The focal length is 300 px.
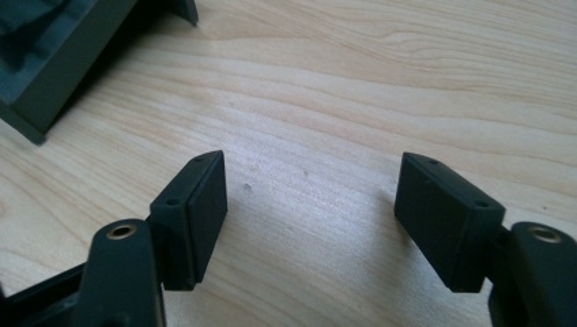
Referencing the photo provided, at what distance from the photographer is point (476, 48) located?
149 millimetres

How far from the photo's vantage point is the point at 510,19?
0.527 ft

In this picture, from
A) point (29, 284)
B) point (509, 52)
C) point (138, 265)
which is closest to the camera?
point (138, 265)

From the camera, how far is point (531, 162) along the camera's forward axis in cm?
11.7

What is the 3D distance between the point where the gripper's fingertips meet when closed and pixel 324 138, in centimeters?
2.0

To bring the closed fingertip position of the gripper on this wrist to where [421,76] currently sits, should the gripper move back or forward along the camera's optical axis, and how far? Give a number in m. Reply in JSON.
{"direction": "forward", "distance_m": 0.026}

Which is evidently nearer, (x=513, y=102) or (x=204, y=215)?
(x=204, y=215)

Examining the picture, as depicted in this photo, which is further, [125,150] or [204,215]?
[125,150]

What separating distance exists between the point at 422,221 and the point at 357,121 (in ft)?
0.189

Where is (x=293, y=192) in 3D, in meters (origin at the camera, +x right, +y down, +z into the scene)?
(0.002, 0.011, 0.110)

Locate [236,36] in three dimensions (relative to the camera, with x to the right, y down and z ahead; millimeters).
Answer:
(-27, -65, 151)

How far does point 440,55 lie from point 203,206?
0.450 feet

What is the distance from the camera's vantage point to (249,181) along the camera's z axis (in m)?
0.112

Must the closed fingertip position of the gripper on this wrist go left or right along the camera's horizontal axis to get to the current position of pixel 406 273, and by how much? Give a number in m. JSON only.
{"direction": "right", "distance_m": 0.030}

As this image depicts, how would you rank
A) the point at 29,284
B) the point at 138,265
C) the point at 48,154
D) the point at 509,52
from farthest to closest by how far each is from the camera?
1. the point at 509,52
2. the point at 48,154
3. the point at 29,284
4. the point at 138,265

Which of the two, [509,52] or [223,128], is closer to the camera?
[223,128]

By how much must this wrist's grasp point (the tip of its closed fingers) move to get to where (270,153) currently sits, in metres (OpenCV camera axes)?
(-0.016, -0.010, 0.005)

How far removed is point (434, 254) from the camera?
0.242ft

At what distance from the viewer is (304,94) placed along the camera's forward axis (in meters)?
0.133

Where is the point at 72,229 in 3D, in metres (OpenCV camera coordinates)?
(-0.075, 0.023, 0.102)

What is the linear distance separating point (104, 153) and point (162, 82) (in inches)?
1.62

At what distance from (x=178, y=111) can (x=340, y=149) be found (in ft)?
0.233

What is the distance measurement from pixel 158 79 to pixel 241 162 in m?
0.060

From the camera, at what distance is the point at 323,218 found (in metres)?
0.105

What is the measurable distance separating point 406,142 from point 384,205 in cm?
3.0

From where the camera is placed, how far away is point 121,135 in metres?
0.121

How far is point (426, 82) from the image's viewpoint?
137 millimetres
